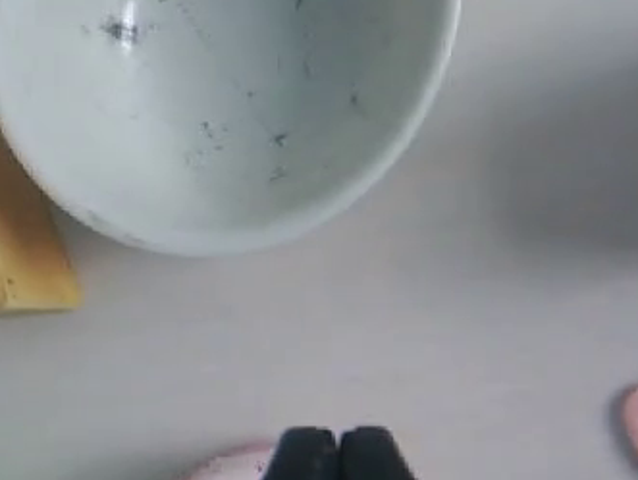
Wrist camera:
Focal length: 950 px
How far away from the viewer does the spot at pixel column 201, row 432 sit? Roughly is fine.
The camera is 0.29 meters from the spot at pixel column 201, row 432.
what is distance between the spot at pixel column 97, row 463 and the spot at pixel column 405, row 349
Roughly is fine.
0.10 meters or so.
Is distance camera to the spot at pixel column 536, row 384 smaller than 0.4 meters?
yes
The spot at pixel column 76, row 255 — depth? Roughly is fine.
Somewhere near 0.30 meters.
distance from camera to the spot at pixel column 515, row 8? Roughly is fine.
The camera is 0.26 meters from the spot at pixel column 515, row 8.
Tell me the distance from the viewpoint to the spot at pixel column 494, row 459. Roughly is fine.
About 0.26 meters.
Give me the depth of the spot at pixel column 405, row 349. Roughly is fine.
Approximately 0.27 meters.
What is the depth value of the spot at pixel column 97, row 463? Roughly is fine.
Roughly 0.30 meters from the viewpoint.
